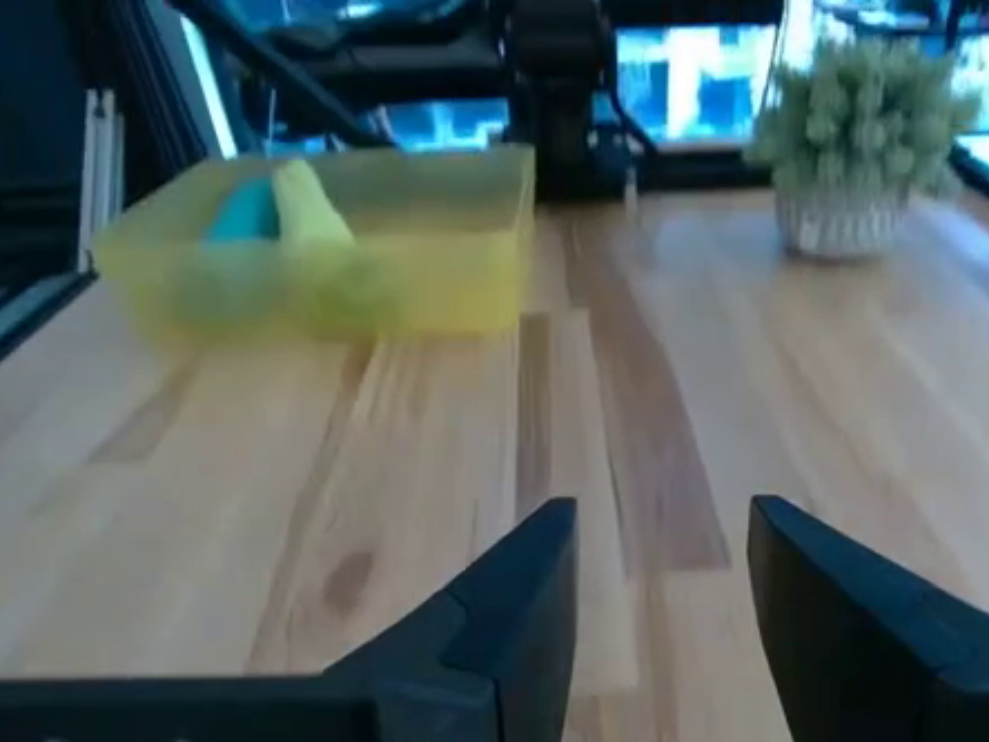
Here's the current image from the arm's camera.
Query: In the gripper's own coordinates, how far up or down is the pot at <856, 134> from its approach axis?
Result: 5.5cm up
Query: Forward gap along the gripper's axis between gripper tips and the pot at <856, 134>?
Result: 39.1cm
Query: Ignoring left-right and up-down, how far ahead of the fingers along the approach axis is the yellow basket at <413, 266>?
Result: 32.7cm
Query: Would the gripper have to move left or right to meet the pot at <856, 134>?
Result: Right
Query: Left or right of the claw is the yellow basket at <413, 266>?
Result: Left
